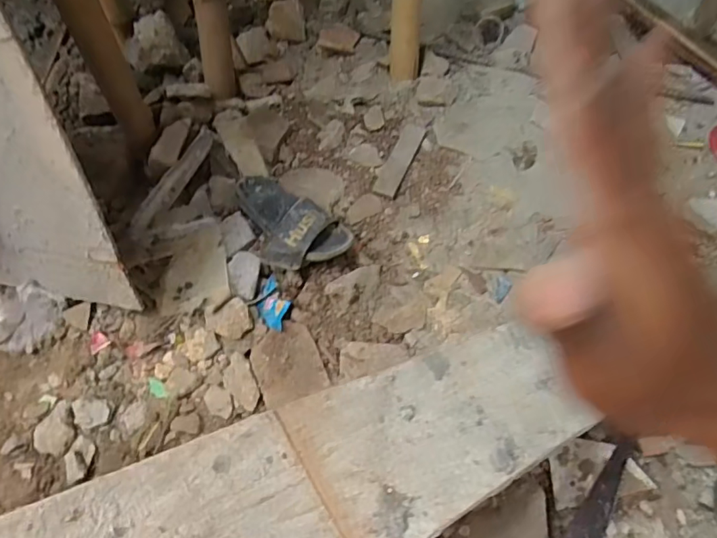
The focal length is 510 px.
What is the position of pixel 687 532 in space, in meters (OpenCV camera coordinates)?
(0.465, 0.372, 0.718)

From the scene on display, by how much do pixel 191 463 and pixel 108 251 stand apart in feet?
1.30

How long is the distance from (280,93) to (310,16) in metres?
0.28

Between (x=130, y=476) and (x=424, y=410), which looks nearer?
(x=130, y=476)

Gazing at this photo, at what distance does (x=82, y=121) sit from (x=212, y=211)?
0.40m

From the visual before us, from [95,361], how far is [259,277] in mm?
292

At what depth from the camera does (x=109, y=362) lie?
810 mm

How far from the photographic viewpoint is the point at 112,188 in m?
1.02

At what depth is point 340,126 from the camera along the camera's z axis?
1.10 m

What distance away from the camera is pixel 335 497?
0.45 meters

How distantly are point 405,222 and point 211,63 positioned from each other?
21.88 inches

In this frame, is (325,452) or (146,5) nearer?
(325,452)

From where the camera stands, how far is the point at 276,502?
43.3cm

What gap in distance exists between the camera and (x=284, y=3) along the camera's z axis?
130.2 centimetres

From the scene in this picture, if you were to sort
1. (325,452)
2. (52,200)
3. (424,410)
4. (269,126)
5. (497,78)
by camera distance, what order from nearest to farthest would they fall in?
(325,452), (424,410), (52,200), (269,126), (497,78)

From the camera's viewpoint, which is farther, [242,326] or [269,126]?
[269,126]

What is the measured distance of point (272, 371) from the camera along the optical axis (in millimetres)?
817

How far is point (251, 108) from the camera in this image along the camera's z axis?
3.755 ft

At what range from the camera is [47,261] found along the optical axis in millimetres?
788

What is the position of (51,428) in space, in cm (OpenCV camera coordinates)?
(-45.6, 23.7, 75.5)

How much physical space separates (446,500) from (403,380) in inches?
5.26

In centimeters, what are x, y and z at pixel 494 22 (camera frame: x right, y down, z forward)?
(35.9, -65.2, 134.5)

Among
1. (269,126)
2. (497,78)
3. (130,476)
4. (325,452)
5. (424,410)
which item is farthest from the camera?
(497,78)
